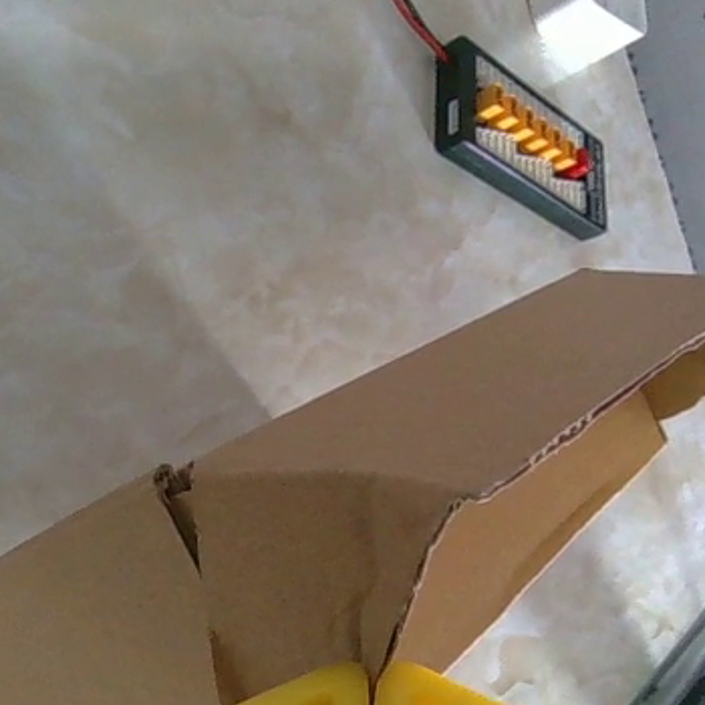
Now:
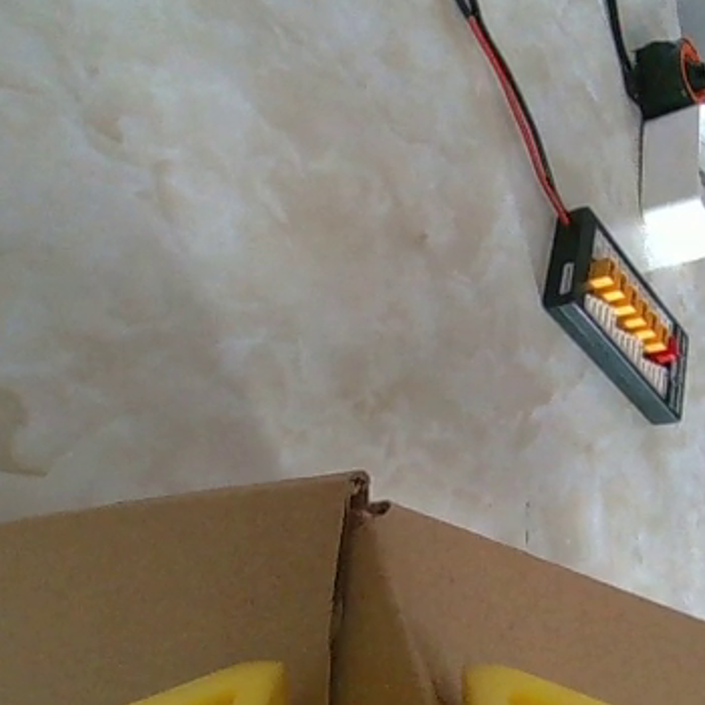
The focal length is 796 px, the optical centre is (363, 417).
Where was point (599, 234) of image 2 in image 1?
[481, 61]
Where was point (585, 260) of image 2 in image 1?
[469, 93]
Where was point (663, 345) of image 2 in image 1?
[572, 160]
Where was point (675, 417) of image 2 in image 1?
[601, 229]
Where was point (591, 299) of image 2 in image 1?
[483, 131]
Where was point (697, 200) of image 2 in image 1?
out of view
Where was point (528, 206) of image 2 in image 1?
[400, 50]
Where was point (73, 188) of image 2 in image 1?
out of view
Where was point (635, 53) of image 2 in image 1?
out of view
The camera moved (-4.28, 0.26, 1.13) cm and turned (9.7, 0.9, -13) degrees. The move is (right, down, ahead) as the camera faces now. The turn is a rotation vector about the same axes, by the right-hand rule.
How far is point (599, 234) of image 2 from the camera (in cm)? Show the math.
In image 1: (481, 61)
Lens distortion: small
Corrected for the turn = (481, 61) rotated by (-9.7, -0.9, 13) degrees = (520, 244)
Shift in x = 520 − 599 = -79 px
Pixels from centre = 520 − 363 = 157 px
Depth = (focal length × move right − pixels from centre × move ahead) / shift = (796 × (-4.28) − 157 × 1.13) / (-79) = (-3406.88 − 177.41) / (-79) = -3584.29 / (-79) = 45.4 cm
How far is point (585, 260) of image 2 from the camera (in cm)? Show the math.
In image 1: (469, 93)
Lens distortion: small
Corrected for the turn = (469, 93) rotated by (-9.7, -0.9, 13) degrees = (503, 269)
Shift in x = 503 − 585 = -82 px
Pixels from centre = 503 − 363 = 140 px
Depth = (focal length × move right − pixels from centre × move ahead) / shift = (796 × (-4.28) − 140 × 1.13) / (-82) = (-3406.88 − 158.2) / (-82) = -3565.08 / (-82) = 43.5 cm
